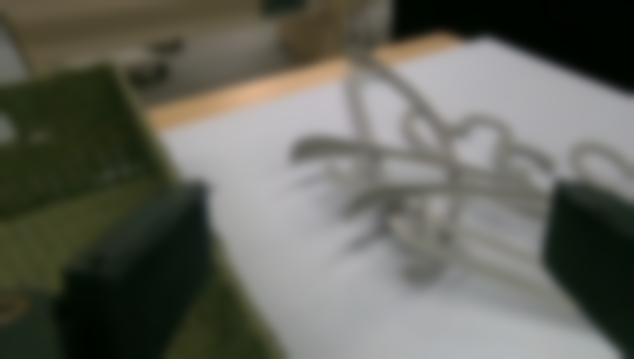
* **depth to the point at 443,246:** 30.7 centimeters
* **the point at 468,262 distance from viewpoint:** 29.2 centimeters
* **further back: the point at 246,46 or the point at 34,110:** the point at 246,46
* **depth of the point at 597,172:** 39.8 centimeters
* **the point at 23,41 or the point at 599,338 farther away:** the point at 23,41
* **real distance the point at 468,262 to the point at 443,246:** 2.3 centimeters
